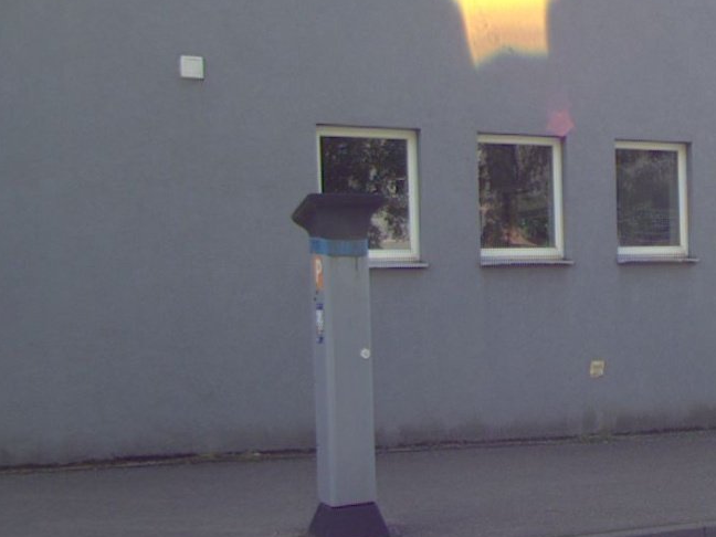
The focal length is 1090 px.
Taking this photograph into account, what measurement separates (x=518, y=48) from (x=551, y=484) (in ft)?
15.6

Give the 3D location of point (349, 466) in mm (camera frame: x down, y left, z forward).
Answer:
(1145, 27, 6647)

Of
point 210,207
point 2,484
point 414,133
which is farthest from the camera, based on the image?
point 414,133

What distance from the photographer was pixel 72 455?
889 centimetres

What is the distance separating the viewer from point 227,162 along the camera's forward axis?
9815 mm

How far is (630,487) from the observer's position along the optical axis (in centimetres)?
750

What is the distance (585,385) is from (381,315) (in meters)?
2.34

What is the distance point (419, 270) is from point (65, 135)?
10.5 feet

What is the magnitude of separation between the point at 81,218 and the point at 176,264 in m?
0.82

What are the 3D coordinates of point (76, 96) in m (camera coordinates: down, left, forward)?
(-1.32, 2.19, 9.43)

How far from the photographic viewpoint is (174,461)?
8.70 meters

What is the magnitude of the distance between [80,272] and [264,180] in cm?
169

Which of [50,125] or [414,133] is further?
[414,133]

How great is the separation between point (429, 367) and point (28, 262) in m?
3.55

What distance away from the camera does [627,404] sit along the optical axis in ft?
36.5

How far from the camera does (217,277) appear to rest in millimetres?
9770

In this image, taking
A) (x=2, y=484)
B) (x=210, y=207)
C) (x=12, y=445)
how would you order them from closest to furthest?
(x=2, y=484)
(x=12, y=445)
(x=210, y=207)

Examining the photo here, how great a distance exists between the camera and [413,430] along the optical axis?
33.5 feet

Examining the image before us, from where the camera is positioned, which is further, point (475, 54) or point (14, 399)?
point (475, 54)

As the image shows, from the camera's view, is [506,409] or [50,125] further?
[506,409]

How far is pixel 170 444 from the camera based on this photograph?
31.0 ft

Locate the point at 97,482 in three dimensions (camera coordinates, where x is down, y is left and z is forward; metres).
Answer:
(1.43, 1.75, 7.99)

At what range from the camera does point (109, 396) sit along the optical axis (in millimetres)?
9483
